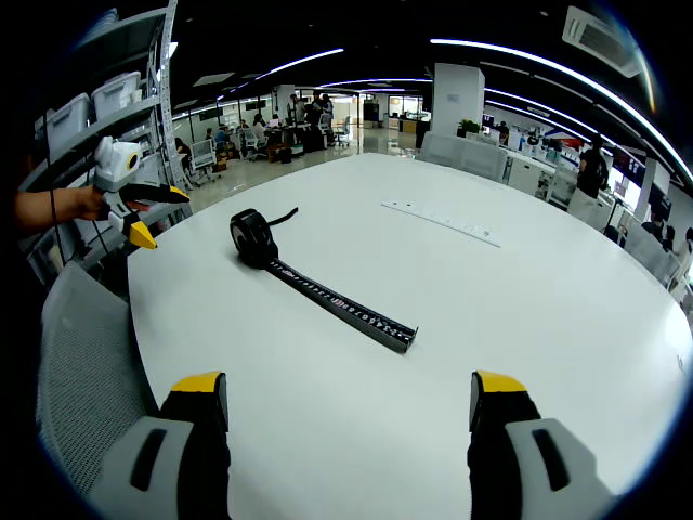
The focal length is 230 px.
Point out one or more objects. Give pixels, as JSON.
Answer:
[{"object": "mesh chair", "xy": [81, 369]}]

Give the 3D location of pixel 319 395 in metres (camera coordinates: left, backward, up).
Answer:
(0.030, -0.199, -0.126)

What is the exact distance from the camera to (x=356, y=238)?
422 mm

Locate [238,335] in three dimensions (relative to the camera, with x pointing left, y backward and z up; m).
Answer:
(0.139, -0.255, -0.084)

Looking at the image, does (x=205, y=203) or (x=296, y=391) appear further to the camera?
(x=205, y=203)

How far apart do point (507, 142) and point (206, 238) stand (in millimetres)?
5671

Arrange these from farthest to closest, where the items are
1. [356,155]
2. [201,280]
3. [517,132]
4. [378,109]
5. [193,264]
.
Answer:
1. [378,109]
2. [517,132]
3. [356,155]
4. [193,264]
5. [201,280]

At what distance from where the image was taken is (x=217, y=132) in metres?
4.414

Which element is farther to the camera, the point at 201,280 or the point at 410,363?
the point at 201,280

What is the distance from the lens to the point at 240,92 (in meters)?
4.444

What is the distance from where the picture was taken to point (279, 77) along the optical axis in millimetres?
4456

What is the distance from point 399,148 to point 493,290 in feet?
16.530

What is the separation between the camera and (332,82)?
5.026 meters

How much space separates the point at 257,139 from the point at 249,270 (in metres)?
5.179

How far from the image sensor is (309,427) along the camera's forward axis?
173mm

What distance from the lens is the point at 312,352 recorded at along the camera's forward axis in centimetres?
24.0

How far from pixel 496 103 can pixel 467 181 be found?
6.091 m

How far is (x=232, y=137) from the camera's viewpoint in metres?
4.550
